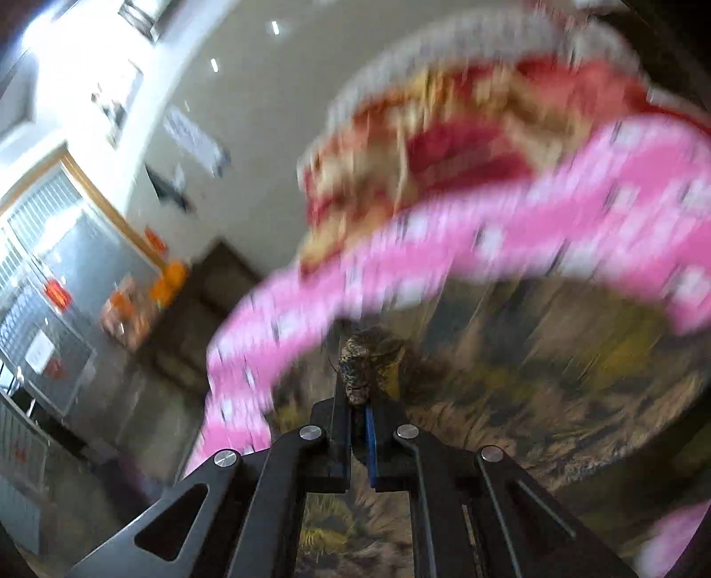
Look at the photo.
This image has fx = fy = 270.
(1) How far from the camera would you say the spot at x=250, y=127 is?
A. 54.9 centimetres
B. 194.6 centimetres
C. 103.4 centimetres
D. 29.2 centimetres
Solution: C
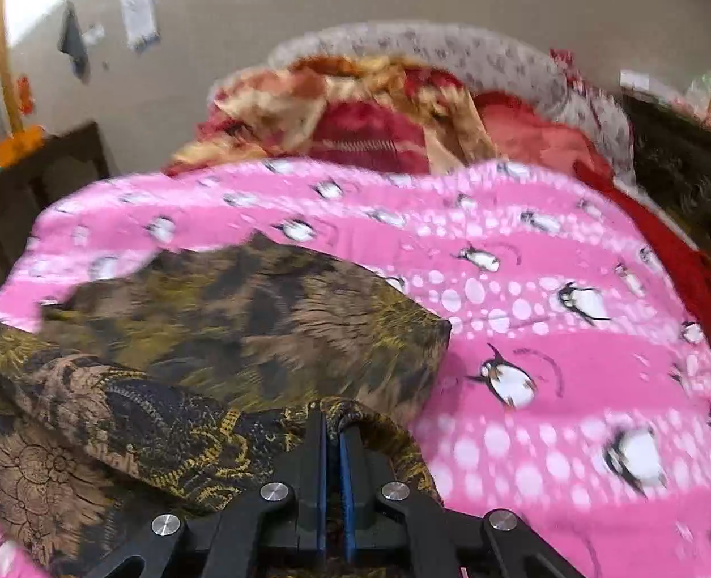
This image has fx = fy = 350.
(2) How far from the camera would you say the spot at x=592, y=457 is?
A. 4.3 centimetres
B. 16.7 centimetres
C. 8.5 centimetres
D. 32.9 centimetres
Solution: B
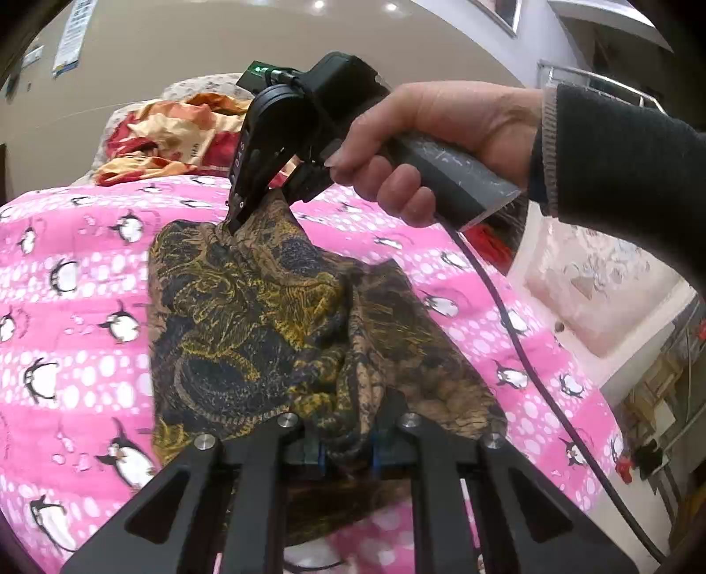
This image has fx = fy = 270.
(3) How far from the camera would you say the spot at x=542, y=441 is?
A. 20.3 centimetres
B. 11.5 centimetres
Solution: A
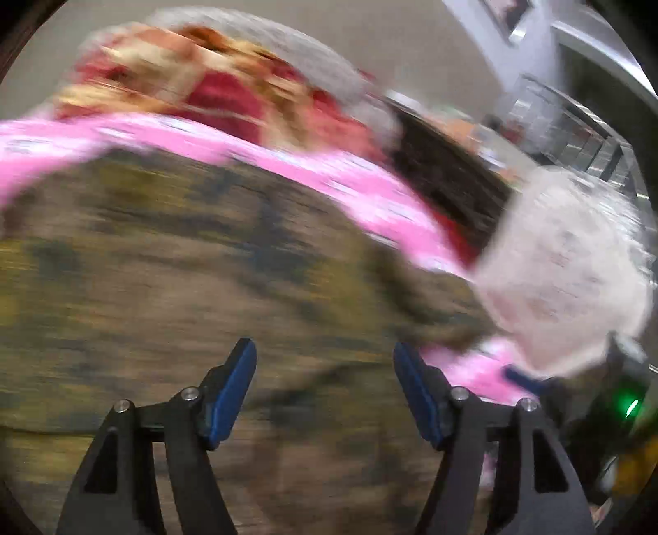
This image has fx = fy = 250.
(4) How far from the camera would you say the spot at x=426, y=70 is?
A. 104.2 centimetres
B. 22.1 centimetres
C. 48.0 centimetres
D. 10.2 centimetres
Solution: A
